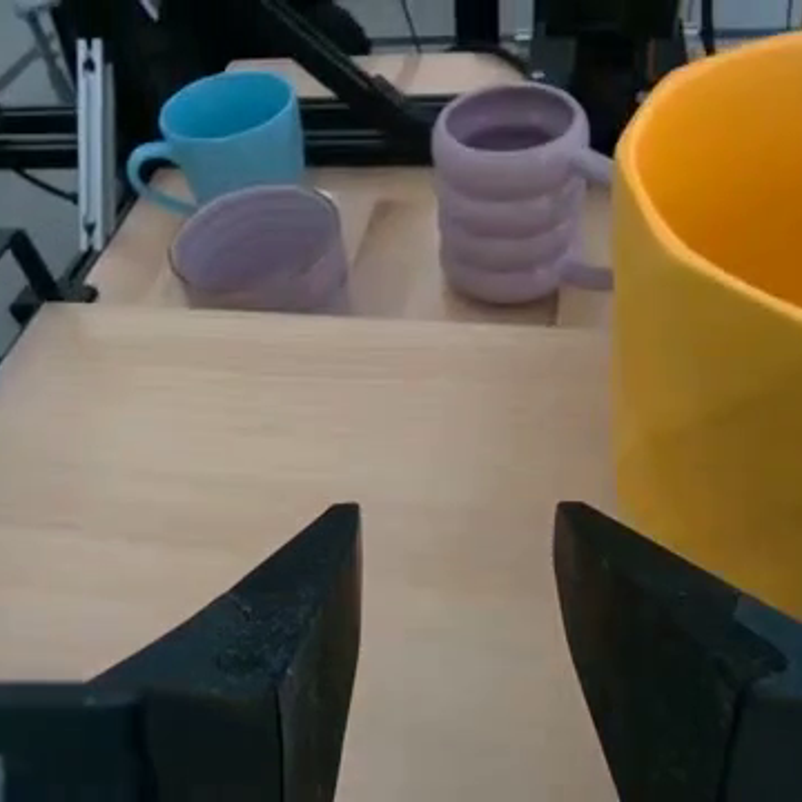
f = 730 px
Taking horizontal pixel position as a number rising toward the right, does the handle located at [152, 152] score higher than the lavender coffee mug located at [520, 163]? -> no
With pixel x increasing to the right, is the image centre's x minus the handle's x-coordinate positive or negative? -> positive
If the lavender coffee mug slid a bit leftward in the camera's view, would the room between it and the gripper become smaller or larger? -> smaller
